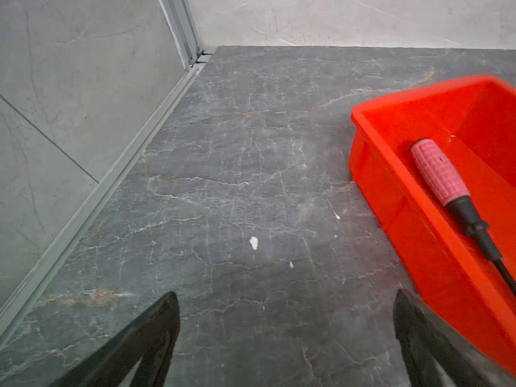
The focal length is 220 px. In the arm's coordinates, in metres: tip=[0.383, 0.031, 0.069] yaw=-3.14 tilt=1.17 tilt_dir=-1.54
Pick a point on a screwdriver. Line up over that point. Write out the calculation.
Screwdriver: at (447, 177)
Where the gripper would land: (290, 331)
Offset right in the image ~ 0.123 m
Offset up in the image ~ 0.087 m
Image right, in the arm's axes = (cos(yaw), sin(yaw)) = (cos(-3.14), sin(-3.14)) = (-1.000, -0.002)
Image up, in the arm's axes = (-sin(yaw), cos(yaw)) = (0.002, -1.000)
Move = offset right * image right + offset up * image up = 0.123 * (-1.000, -0.002) + 0.087 * (0.002, -1.000) = (-0.123, -0.087) m
Target = tip + move = (0.383, 0.031) + (-0.123, -0.087) = (0.260, -0.056) m
Distance to move = sqrt((-0.123)**2 + (-0.087)**2) = 0.151 m
Already lined up (within 0.02 m)? 0.151 >= 0.02, so no
